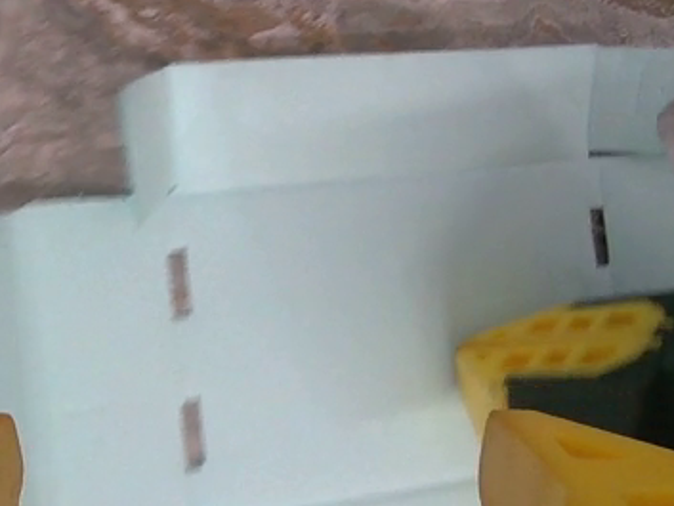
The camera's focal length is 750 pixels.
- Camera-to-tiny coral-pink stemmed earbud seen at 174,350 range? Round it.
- not in this picture
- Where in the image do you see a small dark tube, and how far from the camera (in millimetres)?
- small dark tube not found
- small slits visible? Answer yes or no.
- yes
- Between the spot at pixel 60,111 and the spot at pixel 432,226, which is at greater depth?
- the spot at pixel 432,226
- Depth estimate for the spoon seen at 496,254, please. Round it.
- not found
